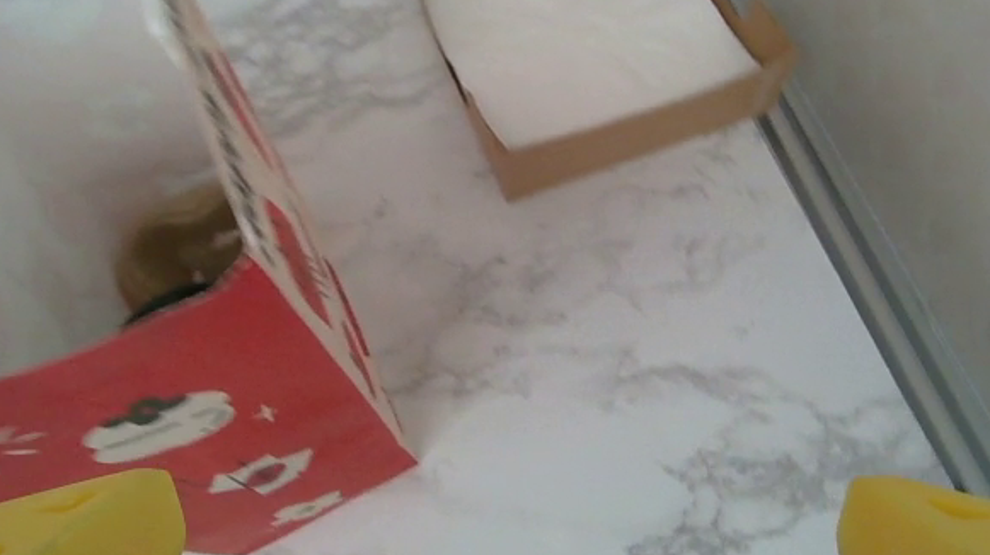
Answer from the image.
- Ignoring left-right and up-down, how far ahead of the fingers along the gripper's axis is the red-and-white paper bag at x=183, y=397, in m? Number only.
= 0.084
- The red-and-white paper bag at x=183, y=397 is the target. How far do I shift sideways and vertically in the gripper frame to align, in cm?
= left 9.3; down 4.5
